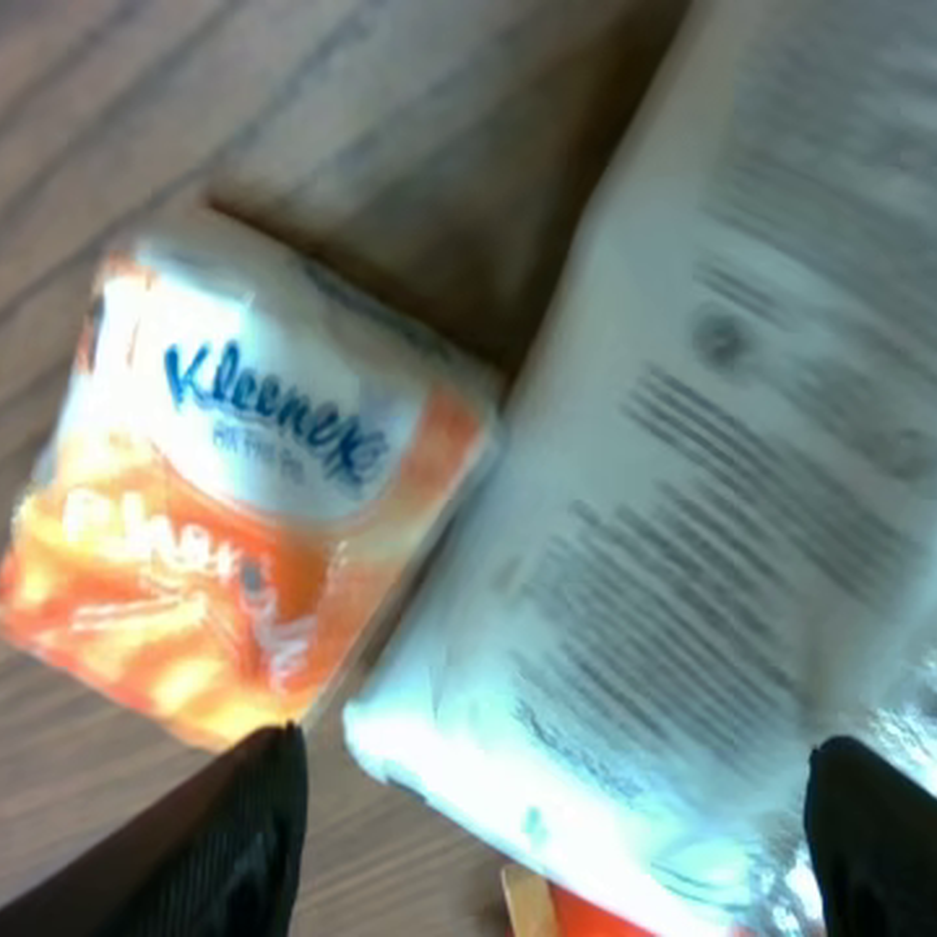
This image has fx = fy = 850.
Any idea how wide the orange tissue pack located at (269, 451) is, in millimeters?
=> 52 mm or so.
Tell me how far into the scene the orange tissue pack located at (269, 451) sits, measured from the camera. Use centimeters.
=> About 11.2 cm from the camera.
